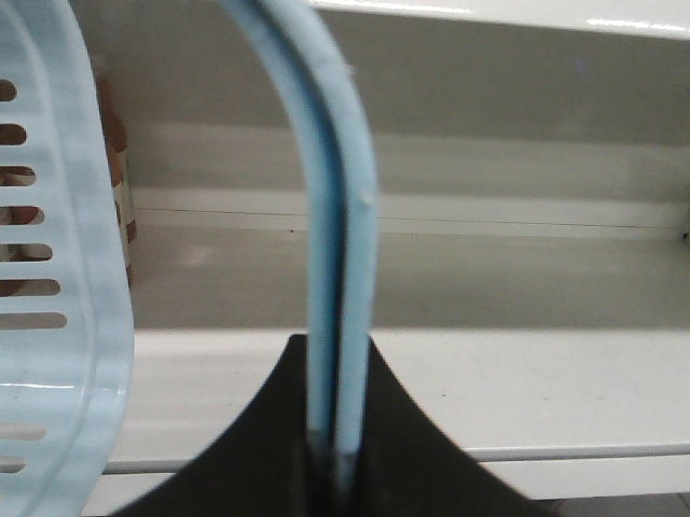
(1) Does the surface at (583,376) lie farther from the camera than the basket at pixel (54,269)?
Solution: yep
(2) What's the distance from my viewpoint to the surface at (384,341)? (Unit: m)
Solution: 0.441 m
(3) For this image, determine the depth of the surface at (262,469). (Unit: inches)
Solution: 2.7 in
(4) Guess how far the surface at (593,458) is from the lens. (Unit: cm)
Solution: 36.8 cm
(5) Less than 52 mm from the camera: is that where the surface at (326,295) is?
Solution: nope
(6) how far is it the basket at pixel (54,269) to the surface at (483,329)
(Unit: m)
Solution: 0.351 m
